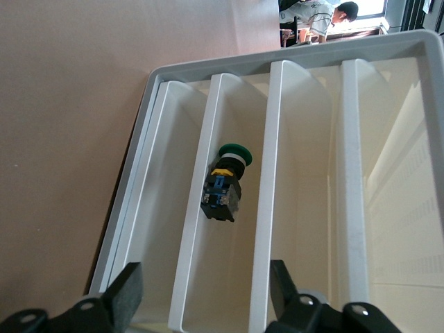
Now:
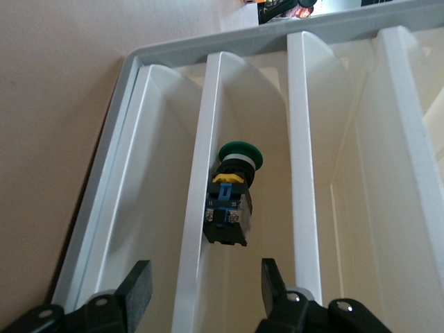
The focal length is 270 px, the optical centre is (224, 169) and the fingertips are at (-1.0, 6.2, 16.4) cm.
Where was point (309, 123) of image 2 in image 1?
[278, 135]
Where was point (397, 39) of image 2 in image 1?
[353, 70]
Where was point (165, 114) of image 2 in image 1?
[180, 116]
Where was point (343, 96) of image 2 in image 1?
[324, 106]
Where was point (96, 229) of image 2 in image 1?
[128, 204]
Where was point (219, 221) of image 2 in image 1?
[213, 203]
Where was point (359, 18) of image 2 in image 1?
[327, 51]
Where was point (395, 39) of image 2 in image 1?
[351, 70]
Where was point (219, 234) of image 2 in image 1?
[214, 213]
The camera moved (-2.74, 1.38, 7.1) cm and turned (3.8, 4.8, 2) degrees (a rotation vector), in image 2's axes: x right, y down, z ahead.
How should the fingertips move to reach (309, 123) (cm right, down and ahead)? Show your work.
Match in image 1: (278, 135)
Lens distortion: small
Without the rotation = (278, 135) rotated by (-3.8, -4.8, -2) degrees = (254, 152)
Shift in x = 254 - 309 = -55 px
Pixels from centre = 254 - 224 = 30 px
Depth = (focal length * move right - pixels from centre * move ahead) / shift = (270 * (-2.74) - 30 * 7.1) / (-55) = (-739.8 - 213) / (-55) = -952.8 / (-55) = 17.3 cm
Right of the camera = (x - centre x) * depth / focal length = (309 - 224) * 17.3 / 270 = 5.4 cm
Down from the camera = (y - centre y) * depth / focal length = (123 - 169) * 17.3 / 270 = -2.9 cm
From the fingertips = (right, down, depth) - fingertips = (5.4, -2.9, 17.3) - (-1.0, 6.2, 16.4) = (6.4, -9.1, 0.9) cm
Between the fingers? no
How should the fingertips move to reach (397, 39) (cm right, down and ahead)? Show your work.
Match in image 1: (353, 70)
Lens distortion: small
Without the rotation = (353, 70) rotated by (-3.8, -4.8, -2) degrees = (321, 89)
Shift in x = 321 - 397 = -76 px
Pixels from centre = 321 - 224 = 97 px
Depth = (focal length * move right - pixels from centre * move ahead) / shift = (270 * (-2.74) - 97 * 7.1) / (-76) = (-739.8 - 688.7) / (-76) = -1428.5 / (-76) = 18.8 cm
Right of the camera ≈ 12.2 cm
Down from the camera ≈ -9.2 cm
From the fingertips = (right, down, depth) - fingertips = (12.2, -9.2, 18.8) - (-1.0, 6.2, 16.4) = (13.2, -15.4, 2.4) cm
Between the fingers? no
